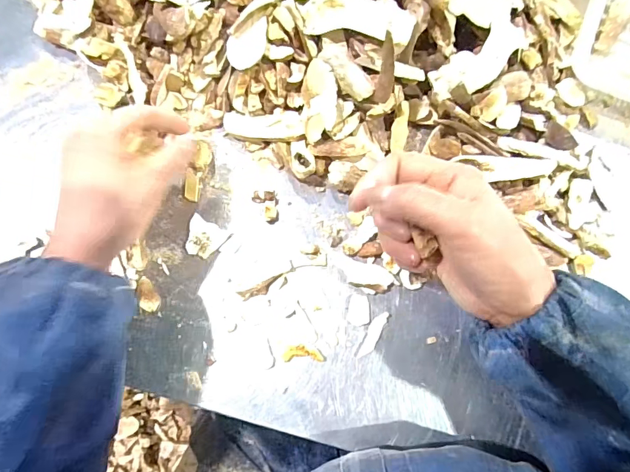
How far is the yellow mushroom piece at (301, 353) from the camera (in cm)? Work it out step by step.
Edges: (281, 356), (324, 356)
Real size: about 3.3 cm
Size in pixels = 324 - 281 = 43 px
Focal length: about 420 px
Distance from the camera = focal length * real size / size in pixels = 420 * 3.3 / 43 = 32.2 cm
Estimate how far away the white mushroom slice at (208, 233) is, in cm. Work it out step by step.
Edges: (190, 219), (227, 240)
Real size: about 3.4 cm
Size in pixels = sqrt((227 - 190)^2 + (240 - 219)^2) = 43 px
Distance from the camera = focal length * real size / size in pixels = 420 * 3.4 / 43 = 33.2 cm
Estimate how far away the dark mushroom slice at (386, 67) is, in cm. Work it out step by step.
Edges: (390, 32), (378, 103)
Real size: about 5.1 cm
Size in pixels = sqrt((390 - 378)^2 + (103 - 32)^2) = 72 px
Distance from the camera = focal length * real size / size in pixels = 420 * 5.1 / 72 = 29.8 cm
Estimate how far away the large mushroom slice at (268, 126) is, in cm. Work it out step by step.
Edges: (223, 126), (305, 126)
Real size: about 6.8 cm
Size in pixels = 305 - 223 = 82 px
Distance from the camera = focal length * real size / size in pixels = 420 * 6.8 / 82 = 34.8 cm
